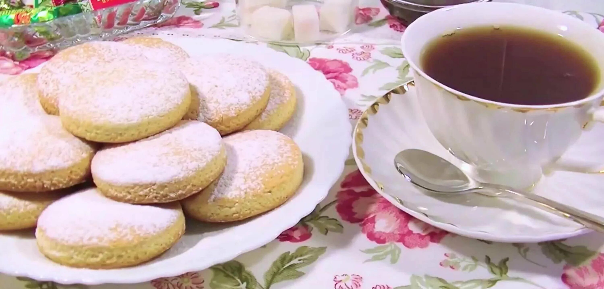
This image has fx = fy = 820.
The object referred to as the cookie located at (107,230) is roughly 56mm long.
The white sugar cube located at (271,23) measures 19mm across.
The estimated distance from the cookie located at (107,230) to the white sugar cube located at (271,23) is 219mm.
